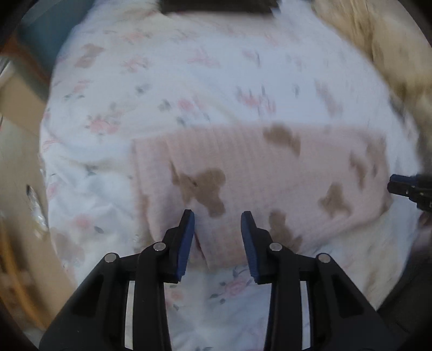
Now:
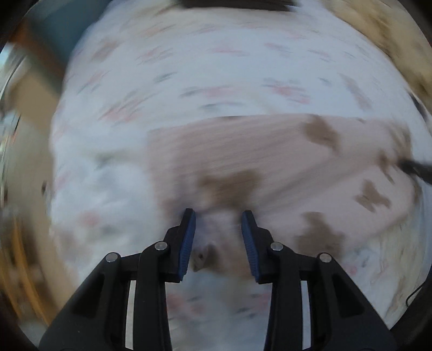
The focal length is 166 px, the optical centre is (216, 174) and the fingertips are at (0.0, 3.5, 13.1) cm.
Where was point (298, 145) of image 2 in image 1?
[263, 154]
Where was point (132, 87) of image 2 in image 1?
[114, 97]
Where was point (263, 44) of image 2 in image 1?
[238, 52]
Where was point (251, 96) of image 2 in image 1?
[223, 106]
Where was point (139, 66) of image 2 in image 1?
[120, 75]
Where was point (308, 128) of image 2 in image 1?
[274, 137]
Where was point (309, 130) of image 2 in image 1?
[275, 139]
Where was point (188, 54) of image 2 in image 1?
[167, 64]
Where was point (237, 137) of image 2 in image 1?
[208, 147]
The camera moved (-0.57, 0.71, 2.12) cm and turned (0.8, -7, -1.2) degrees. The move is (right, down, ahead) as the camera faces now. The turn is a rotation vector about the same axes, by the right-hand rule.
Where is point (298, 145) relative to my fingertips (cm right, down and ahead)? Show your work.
Match in image 1: (263, 154)
Lens distortion: too large to triangulate
Depth by eye ~ 13.7 cm
Right of the camera ~ 7.5 cm
Down from the camera ~ -2.6 cm
From the fingertips = (right, down, depth) - fingertips = (7.5, -2.6, 13.7) - (0.0, 3.5, 13.1) = (7.5, -6.1, 0.6) cm
If I closed now, would that point be between the fingertips? no
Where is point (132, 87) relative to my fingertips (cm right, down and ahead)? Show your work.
Match in image 1: (114, 97)
Lens distortion: significant, but it mostly cancels in the depth
Without the rotation = (114, 97) rotated by (-0.8, 7, 1.2) degrees = (142, 103)
Parallax in y = 103 - 87 = 16 px
Pixels from centre = 103 - 174 = -71 px
Depth = (focal length * move down - pixels from centre * move ahead) / parallax = (166 * 0.71 - (-71) * 2.12) / 16 = (117.86 - (-150.52)) / 16 = 268.38 / 16 = 16.8 cm
Right of the camera ~ -10.5 cm
Down from the camera ~ -10.9 cm
From the fingertips = (right, down, depth) - fingertips = (-10.5, -10.9, 16.8) - (0.0, 3.5, 13.1) = (-10.5, -14.4, 3.7) cm
If I closed now, would that point be between the fingertips? no
